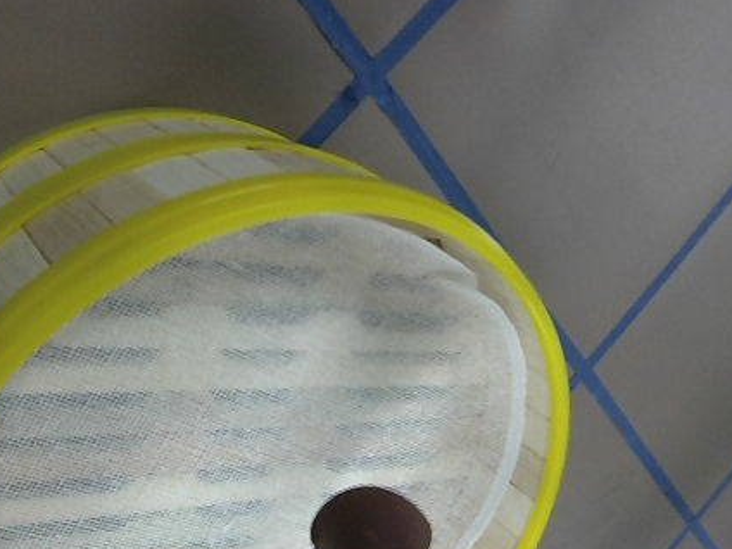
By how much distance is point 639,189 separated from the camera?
45.5 cm

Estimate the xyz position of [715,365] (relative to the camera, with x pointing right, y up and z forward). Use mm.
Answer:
(241, -63, 564)

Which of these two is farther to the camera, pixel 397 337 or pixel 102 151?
pixel 397 337

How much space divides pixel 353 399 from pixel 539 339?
0.066 m

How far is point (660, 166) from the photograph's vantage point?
45.8 centimetres

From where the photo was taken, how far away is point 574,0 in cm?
38.3

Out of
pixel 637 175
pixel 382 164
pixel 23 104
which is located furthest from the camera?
pixel 637 175

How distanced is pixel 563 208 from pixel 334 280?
216 mm

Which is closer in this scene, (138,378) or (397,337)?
(138,378)

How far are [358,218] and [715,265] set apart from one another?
370 millimetres

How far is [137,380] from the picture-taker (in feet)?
0.740

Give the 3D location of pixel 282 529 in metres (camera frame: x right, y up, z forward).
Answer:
(-0.029, -0.090, 0.276)

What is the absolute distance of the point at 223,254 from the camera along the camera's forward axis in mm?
226

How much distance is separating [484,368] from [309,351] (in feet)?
0.229

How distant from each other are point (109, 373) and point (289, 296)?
58mm

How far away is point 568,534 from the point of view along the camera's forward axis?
539mm

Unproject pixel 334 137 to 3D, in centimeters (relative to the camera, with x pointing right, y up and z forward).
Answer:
(-1.4, 5.7, 33.7)

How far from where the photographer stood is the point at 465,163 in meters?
0.381

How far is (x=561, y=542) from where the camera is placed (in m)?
0.539

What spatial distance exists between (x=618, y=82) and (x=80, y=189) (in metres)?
0.298

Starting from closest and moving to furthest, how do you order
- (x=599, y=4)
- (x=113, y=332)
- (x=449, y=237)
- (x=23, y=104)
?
(x=113, y=332), (x=449, y=237), (x=23, y=104), (x=599, y=4)

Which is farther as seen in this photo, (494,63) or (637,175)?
(637,175)

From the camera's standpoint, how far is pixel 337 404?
27.2 centimetres
